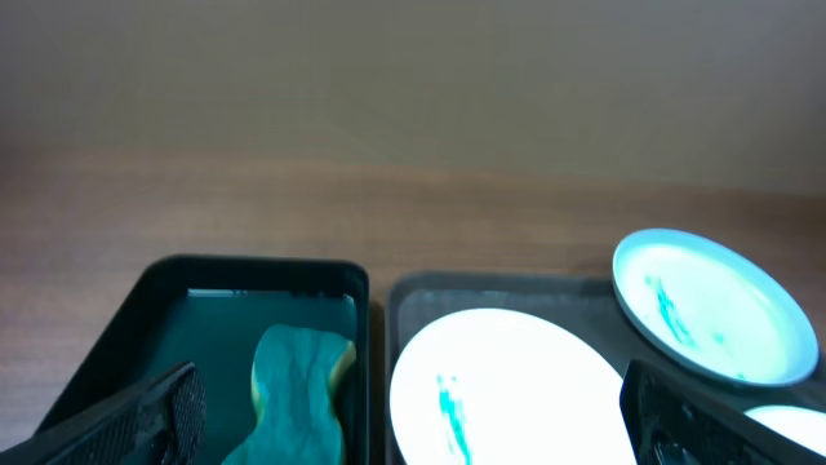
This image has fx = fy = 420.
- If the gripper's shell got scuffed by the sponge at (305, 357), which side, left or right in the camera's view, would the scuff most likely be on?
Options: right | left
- left
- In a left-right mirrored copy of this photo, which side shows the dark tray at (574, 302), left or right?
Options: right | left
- left
